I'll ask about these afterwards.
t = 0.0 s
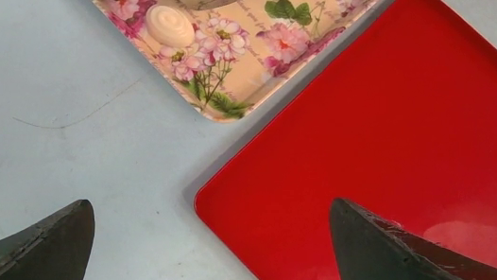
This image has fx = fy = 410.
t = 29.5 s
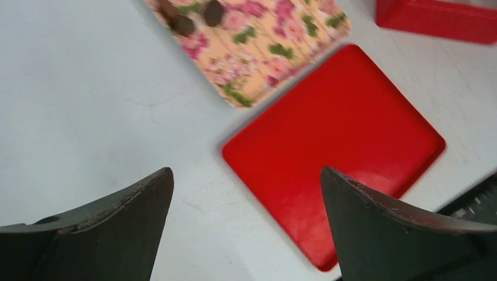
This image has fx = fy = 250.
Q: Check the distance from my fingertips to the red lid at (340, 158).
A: 222 mm
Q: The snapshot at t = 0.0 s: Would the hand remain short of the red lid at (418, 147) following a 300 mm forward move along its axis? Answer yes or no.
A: no
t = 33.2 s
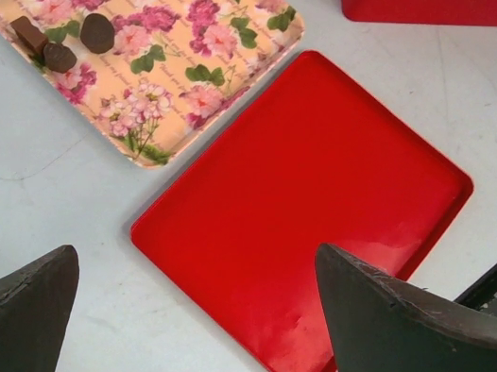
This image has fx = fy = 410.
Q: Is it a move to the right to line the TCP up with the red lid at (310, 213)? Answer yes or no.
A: yes
